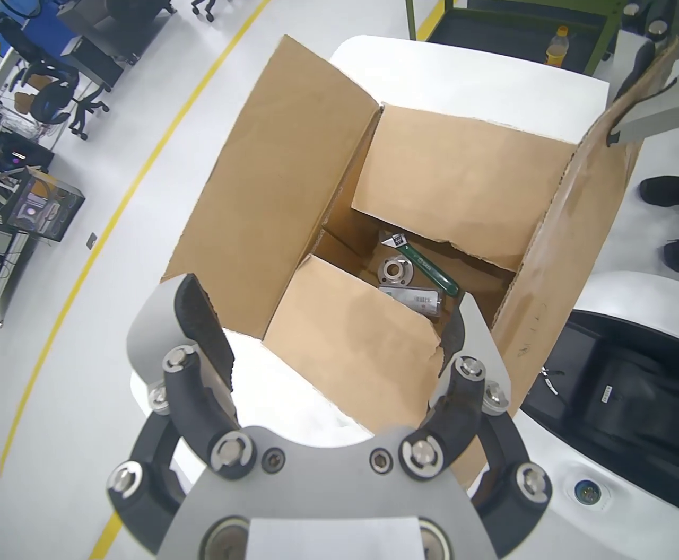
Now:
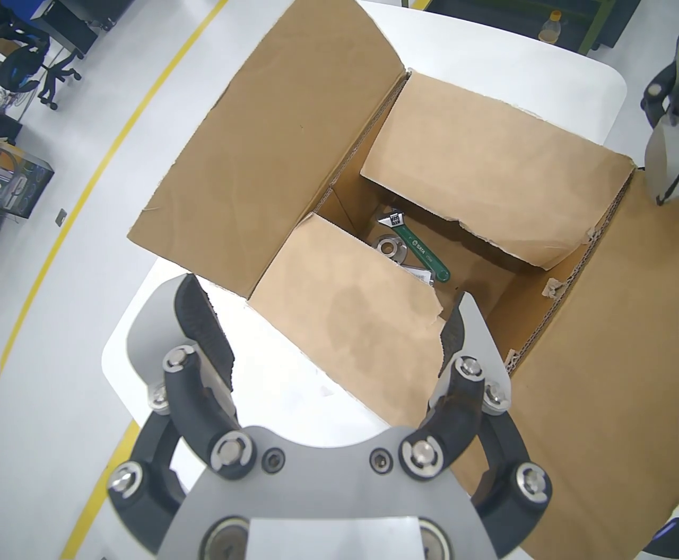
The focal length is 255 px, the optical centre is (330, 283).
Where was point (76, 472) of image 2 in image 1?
[100, 487]
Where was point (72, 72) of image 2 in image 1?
[100, 104]
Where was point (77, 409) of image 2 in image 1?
[103, 425]
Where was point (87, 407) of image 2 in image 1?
[113, 422]
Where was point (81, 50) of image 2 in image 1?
[109, 83]
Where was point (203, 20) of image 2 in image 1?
[222, 53]
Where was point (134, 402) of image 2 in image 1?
hidden
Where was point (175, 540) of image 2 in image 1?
on the gripper
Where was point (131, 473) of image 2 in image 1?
on the gripper
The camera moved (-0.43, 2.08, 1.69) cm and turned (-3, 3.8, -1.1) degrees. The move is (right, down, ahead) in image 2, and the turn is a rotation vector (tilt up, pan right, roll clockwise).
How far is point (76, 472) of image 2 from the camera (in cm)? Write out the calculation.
Same point in image 1: (100, 487)
Lens distortion: too large to triangulate
Depth by eye ≈ 125.8 cm
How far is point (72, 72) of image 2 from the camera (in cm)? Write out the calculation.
Same point in image 1: (100, 104)
Lens distortion: too large to triangulate
Depth by eye ≈ 203.1 cm
